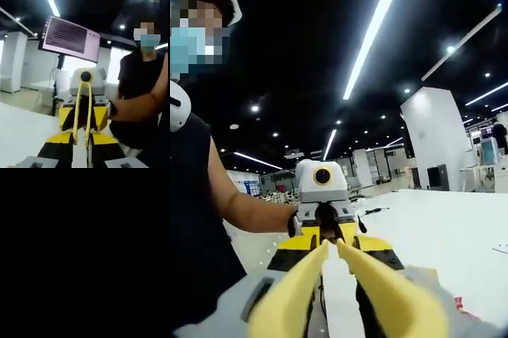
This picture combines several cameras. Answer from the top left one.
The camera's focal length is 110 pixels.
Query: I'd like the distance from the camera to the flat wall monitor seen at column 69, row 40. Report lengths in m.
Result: 0.90 m
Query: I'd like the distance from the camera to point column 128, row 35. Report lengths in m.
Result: 3.43 m
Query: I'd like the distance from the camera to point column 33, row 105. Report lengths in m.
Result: 2.87 m
